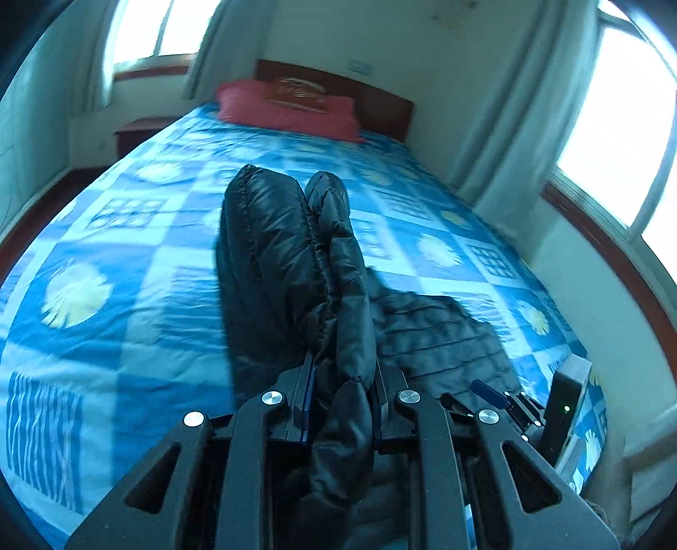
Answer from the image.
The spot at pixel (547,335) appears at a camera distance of 55 cm.
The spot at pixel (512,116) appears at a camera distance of 67 cm.
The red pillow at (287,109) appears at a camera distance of 107 cm.
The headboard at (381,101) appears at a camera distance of 142 cm.
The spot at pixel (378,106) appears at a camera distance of 144 cm.
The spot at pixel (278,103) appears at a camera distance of 105 cm.
